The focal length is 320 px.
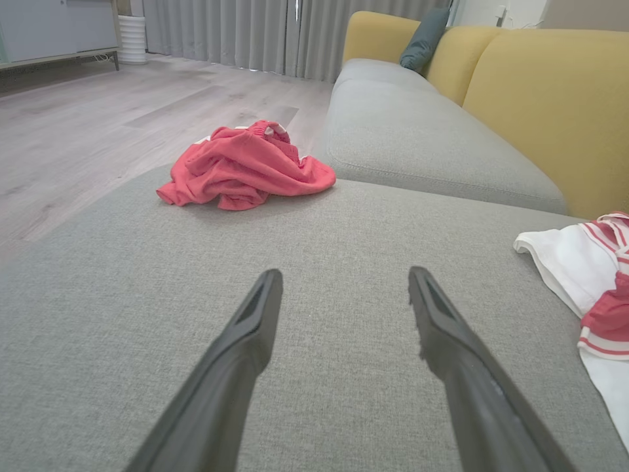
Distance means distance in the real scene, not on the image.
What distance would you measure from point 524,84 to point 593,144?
451 mm

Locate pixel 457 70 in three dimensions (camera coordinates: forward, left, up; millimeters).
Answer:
(1584, -725, 843)

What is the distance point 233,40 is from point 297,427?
4005mm

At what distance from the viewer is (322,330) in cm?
22.5

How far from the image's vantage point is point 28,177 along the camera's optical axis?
1121 mm

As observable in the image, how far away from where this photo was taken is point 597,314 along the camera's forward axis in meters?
0.220

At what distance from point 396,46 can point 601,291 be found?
2.708m

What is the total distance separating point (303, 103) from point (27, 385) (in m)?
2.556

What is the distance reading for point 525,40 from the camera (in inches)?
41.63

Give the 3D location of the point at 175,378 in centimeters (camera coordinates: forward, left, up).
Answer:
(19.4, 8.3, -8.6)

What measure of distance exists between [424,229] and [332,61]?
3.632 m

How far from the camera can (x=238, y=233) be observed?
31.6 centimetres

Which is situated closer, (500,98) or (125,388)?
(125,388)

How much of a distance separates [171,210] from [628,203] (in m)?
0.792

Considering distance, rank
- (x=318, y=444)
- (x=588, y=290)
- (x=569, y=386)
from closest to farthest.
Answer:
(x=318, y=444) → (x=569, y=386) → (x=588, y=290)

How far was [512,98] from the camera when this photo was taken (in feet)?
3.384

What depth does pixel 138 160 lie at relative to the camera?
1313 millimetres

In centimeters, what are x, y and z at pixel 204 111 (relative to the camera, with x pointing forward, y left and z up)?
(199.9, 65.7, 74.7)

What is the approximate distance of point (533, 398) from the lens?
19.1 cm

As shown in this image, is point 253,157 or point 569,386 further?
point 253,157

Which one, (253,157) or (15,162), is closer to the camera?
(253,157)

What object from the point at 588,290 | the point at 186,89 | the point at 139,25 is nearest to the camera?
the point at 588,290

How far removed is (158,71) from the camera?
9.232 ft
